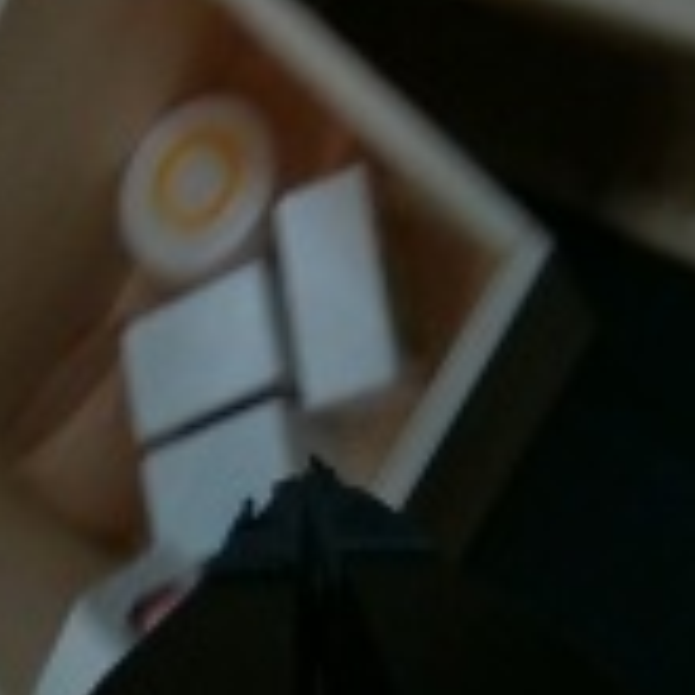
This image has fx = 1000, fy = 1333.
Does the camera see pixel 590,331 from a shorter distance than pixel 217,691?
=> no
I'm wondering how far pixel 22,672 is from pixel 217,691. Measure in mm. Number only.
=> 123
Work out how far pixel 255,325 is from the camera's viewpoint. Measure in mm. Number only.
=> 223
Estimate depth: pixel 72,28. Measure in mm. Number only.
=> 216
Roughly how far is pixel 255,325 from pixel 590,199 in the actual scene? Measure in mm. Number only.
=> 84
Say the depth of pixel 22,319. Measure in mm. Number only.
=> 245
the depth at pixel 590,199? Measure in mm. Number only.
=> 244
So how far away from us is pixel 22,672 in this picture? Measure in mm. Number only.
=> 194
